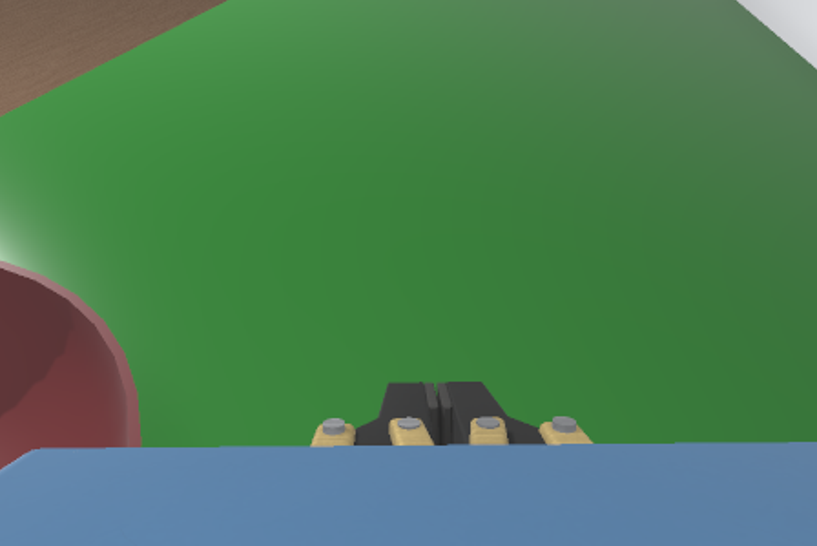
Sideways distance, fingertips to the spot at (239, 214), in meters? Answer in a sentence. The off-center distance of the spot at (239, 214) from the gripper centerline is 0.10 m left.
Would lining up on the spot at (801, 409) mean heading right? yes
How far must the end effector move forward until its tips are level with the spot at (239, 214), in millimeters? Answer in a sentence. In the gripper's forward direction, the gap from the tips to the spot at (239, 214) measures 166 mm.
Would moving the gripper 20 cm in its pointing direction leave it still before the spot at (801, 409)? no
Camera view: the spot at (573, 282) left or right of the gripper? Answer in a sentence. With the gripper as reference, the spot at (573, 282) sits to the right.
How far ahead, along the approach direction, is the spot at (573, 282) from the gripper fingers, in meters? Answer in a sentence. Measured along the approach axis, the fingertips are short of the spot at (573, 282) by 0.16 m.
